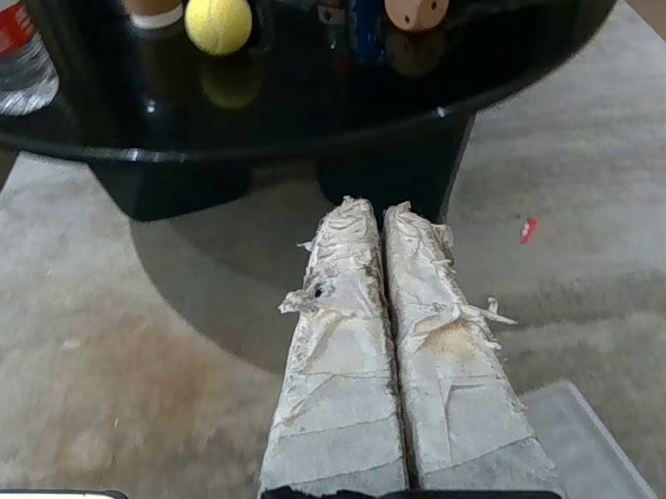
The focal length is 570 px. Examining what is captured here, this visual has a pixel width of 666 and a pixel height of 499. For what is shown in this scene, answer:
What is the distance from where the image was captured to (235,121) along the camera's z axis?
0.516 meters

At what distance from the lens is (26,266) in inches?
39.55

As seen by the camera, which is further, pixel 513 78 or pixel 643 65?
pixel 643 65

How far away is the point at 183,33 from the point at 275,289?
0.437m

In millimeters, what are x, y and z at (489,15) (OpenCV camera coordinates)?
(172, -258, 619)

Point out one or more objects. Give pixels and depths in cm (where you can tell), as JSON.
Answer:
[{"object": "clear box", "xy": [594, 465]}, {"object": "yellow-green tennis ball", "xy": [218, 17], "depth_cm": 55.4}]

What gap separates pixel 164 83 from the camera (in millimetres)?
567

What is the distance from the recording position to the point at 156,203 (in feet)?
3.345

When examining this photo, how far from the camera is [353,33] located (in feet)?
2.004

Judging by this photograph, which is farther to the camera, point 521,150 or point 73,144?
point 521,150

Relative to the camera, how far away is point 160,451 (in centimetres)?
75.9

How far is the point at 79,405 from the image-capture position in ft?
2.671

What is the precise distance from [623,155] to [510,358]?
1.811ft

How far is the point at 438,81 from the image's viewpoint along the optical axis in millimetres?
540

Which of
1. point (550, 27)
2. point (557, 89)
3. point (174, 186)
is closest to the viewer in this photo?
point (550, 27)

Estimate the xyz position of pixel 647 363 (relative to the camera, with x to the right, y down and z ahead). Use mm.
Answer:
(451, 164, 803)

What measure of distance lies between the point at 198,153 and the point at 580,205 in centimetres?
78.2

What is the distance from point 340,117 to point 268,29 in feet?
0.628
